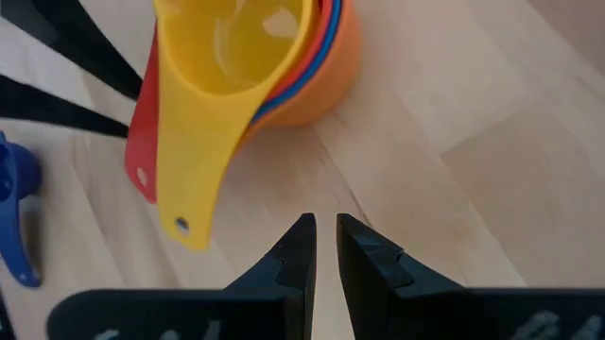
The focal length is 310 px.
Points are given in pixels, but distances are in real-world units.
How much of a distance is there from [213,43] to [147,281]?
0.173 meters

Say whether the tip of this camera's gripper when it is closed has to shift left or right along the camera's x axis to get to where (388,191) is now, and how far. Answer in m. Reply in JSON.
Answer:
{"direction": "right", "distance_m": 0.035}

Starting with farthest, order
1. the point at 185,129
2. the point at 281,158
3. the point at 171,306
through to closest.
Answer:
the point at 281,158
the point at 185,129
the point at 171,306

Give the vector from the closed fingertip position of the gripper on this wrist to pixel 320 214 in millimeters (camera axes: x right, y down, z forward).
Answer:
(1, 5, 60)

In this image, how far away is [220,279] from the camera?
19.4 centimetres

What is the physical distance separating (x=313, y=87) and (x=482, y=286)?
11.9 cm

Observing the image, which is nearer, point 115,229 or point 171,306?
point 171,306

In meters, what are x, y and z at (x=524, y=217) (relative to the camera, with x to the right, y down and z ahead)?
(0.100, 0.020, 0.135)

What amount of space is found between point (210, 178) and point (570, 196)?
15.2cm

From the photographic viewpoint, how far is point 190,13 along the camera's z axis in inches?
4.94

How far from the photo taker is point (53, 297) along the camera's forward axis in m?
0.257

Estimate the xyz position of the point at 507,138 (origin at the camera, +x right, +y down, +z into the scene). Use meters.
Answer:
(0.094, -0.015, 0.137)

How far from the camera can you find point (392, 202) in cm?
15.5

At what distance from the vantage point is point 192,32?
0.416 feet

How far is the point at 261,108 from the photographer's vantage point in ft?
0.369

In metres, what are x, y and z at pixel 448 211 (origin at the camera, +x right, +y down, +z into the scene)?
(0.072, 0.019, 0.146)

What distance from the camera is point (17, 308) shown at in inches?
10.85

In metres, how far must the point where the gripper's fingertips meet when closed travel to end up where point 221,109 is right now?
0.058

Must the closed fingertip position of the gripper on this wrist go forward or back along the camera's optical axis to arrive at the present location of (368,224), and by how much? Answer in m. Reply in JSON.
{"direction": "forward", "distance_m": 0.051}

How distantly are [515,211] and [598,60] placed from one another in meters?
0.069

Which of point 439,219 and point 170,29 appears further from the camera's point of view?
point 439,219

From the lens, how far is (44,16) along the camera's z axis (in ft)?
0.390

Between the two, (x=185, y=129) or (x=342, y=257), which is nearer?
(x=342, y=257)

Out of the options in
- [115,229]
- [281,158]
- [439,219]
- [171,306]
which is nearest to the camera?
[171,306]

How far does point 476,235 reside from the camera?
141 mm

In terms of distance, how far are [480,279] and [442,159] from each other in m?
0.058

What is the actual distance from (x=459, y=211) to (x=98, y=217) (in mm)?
250
